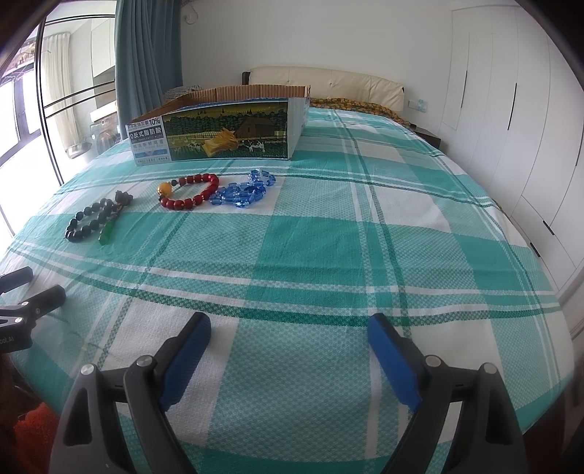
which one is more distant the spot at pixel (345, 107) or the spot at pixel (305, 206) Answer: The spot at pixel (345, 107)
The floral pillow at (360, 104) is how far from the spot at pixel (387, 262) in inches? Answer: Roughly 91 inches
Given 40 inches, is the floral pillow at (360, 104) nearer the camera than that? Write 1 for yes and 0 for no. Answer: 0
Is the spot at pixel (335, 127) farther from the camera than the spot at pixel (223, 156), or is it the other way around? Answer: The spot at pixel (335, 127)
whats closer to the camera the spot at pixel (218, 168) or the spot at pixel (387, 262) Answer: The spot at pixel (387, 262)
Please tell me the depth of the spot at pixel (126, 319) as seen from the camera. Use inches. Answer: Roughly 4 inches
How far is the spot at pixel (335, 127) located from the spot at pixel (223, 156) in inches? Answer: Roughly 11 inches
